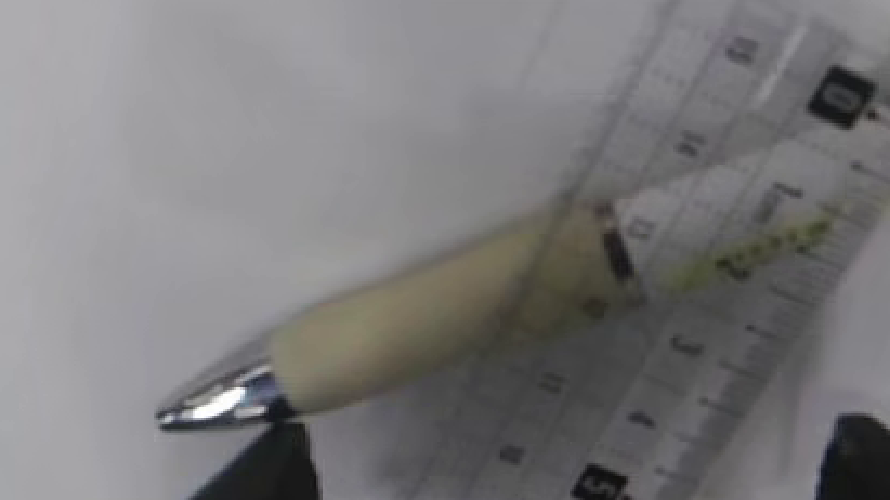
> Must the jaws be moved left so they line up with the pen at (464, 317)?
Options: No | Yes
Yes
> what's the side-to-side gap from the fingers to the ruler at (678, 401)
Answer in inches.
right 0.5 inches
